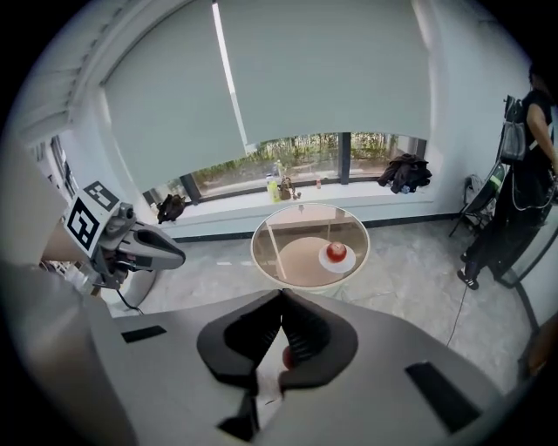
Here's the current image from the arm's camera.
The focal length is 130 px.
Say the depth of the apple near 337,252. In cm, please.
49.9 centimeters
So how far away from us is the spot at pixel 350,285 in this picture (cm)?
89.2 centimeters
Between the apple near 337,252 and the spot at pixel 221,208, how far is it (cm)?
122.1 centimeters
what's the gap in depth from the spot at pixel 371,281 to the spot at pixel 221,208
In cm, please.
45.1 centimeters
The spot at pixel 371,281 from the spot at pixel 350,285, distance (cm)?
17.9 centimeters
Depth check: which is nearer the camera, the spot at pixel 227,258 or the spot at pixel 387,260?
The spot at pixel 387,260
The spot at pixel 307,147 is how far from the camera (cm)?
117.9 centimeters
